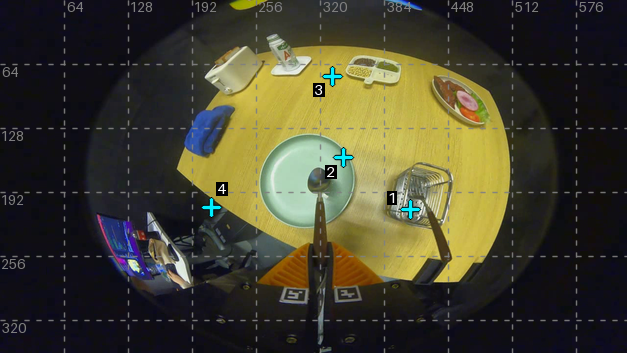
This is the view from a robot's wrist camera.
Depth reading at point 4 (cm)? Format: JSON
{"estimate_cm": 120.6}

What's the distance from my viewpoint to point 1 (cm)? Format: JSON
{"estimate_cm": 28.0}

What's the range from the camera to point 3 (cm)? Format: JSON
{"estimate_cm": 40.2}

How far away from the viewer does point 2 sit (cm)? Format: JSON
{"estimate_cm": 32.6}

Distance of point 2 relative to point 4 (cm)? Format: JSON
{"estimate_cm": 137.0}

